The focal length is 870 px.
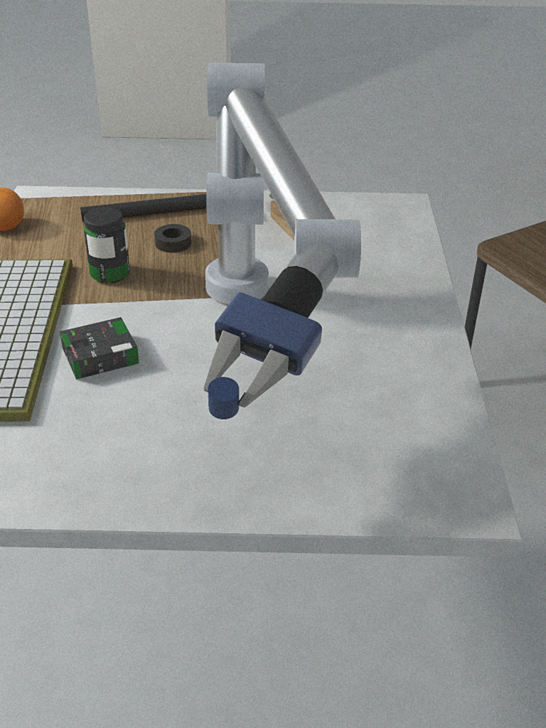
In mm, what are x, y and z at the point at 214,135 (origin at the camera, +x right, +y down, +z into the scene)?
(-256, -998, 3790)

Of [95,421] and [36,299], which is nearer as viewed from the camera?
[95,421]

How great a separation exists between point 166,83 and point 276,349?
2992mm

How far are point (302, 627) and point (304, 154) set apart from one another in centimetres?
235.5

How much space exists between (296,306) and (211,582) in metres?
1.126

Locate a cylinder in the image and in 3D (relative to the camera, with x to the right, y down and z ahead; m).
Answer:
(223, 397), at (-0.050, 0.034, 0.884)

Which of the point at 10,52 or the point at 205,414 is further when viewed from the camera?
the point at 10,52

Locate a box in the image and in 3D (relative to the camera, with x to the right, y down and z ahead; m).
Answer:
[99, 348], at (-0.225, -0.021, 1.125)

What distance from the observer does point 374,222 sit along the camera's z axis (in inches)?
57.43

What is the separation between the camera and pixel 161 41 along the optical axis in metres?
3.545

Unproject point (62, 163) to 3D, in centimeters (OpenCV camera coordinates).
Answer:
(-87.0, -82.9, 359.4)

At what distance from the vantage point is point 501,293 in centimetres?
286.6

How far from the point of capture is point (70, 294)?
1273 mm

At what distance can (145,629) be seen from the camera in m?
1.832

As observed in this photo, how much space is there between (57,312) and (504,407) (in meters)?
1.540

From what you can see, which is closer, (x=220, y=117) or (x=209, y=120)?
(x=220, y=117)

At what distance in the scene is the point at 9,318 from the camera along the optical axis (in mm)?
1199

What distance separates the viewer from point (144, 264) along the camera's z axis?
1343 millimetres

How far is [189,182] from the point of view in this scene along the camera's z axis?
11.404ft
